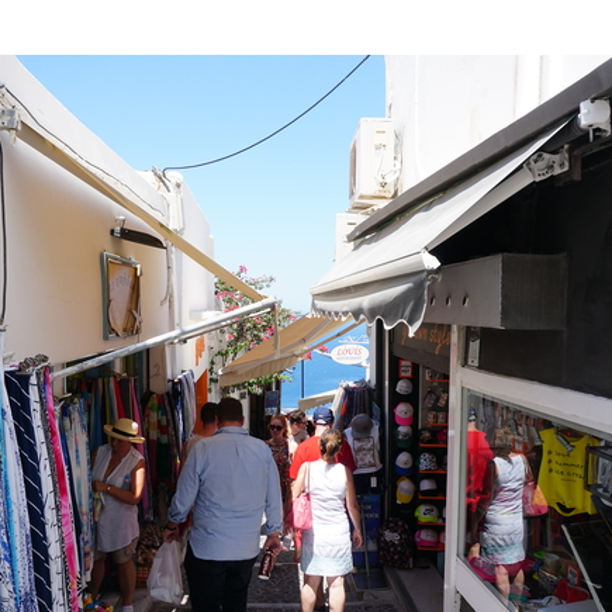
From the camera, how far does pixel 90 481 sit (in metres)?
4.96

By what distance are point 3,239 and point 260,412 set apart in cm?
1110

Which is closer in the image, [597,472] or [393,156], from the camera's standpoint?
[597,472]

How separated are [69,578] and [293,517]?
218 cm

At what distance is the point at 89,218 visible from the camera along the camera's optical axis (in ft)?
16.6

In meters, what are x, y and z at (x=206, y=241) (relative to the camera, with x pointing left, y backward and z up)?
(2.27, -12.98, 1.46)

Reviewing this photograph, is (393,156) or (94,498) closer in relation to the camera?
(94,498)

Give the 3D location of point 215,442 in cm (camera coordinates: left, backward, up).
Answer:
(70, -434, -106)

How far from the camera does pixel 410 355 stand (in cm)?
633

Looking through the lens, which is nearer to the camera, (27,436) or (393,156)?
(27,436)

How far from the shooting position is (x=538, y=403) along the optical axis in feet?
9.68

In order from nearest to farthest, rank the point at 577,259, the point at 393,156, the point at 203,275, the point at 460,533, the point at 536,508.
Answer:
the point at 577,259
the point at 536,508
the point at 460,533
the point at 393,156
the point at 203,275

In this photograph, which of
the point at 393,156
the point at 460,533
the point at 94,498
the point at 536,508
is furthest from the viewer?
the point at 393,156

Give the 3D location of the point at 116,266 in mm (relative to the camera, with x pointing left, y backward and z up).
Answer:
(1918, -5751, 394)

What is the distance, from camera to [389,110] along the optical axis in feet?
26.3

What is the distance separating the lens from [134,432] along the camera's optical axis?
4.98 m

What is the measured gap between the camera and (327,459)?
16.1 ft

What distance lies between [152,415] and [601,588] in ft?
18.1

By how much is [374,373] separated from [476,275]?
231 inches

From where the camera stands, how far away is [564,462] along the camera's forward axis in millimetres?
3022

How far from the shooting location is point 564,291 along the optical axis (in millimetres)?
2772

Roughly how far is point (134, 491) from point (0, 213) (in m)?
2.68

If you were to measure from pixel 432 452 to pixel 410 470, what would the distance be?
0.41 meters
